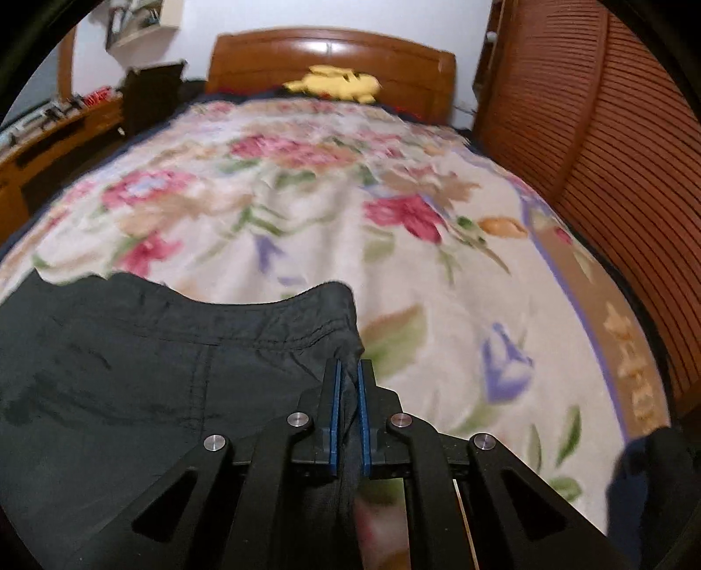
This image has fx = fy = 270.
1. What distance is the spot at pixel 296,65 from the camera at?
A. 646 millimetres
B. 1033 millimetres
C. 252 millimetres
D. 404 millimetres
B. 1033 millimetres
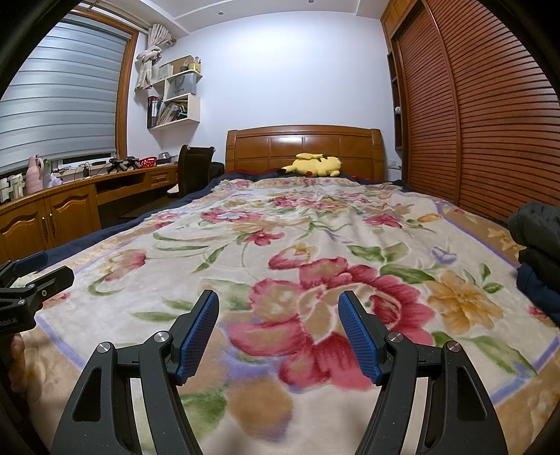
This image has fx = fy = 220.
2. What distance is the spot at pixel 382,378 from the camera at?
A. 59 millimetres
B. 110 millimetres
A. 59 millimetres
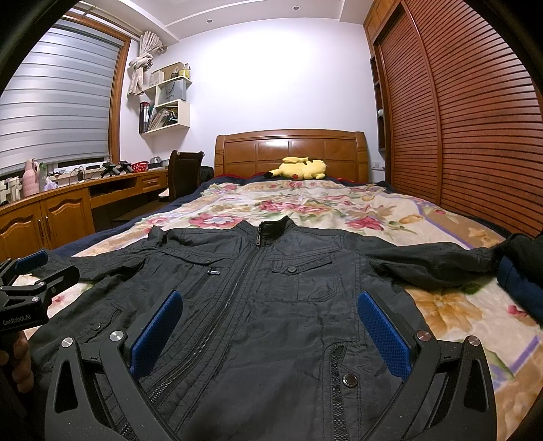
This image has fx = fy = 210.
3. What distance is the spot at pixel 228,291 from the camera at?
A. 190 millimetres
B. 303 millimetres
B. 303 millimetres
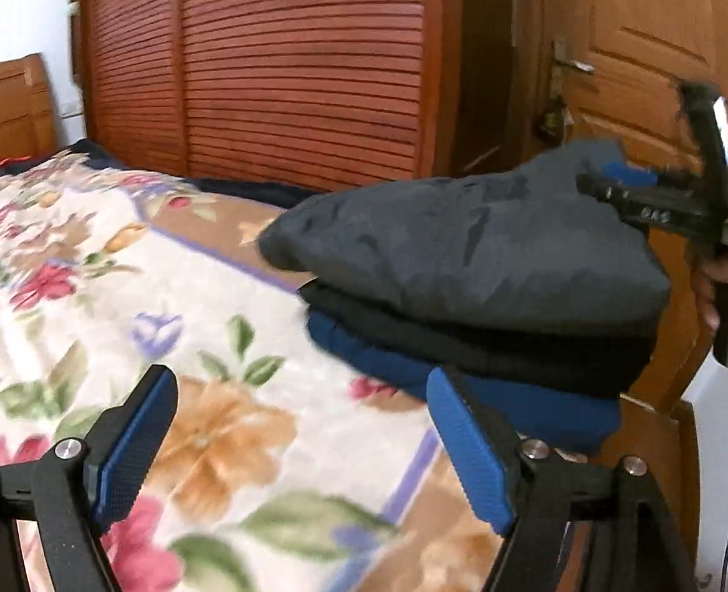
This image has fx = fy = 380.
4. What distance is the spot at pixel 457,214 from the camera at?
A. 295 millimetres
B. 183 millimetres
A. 295 millimetres
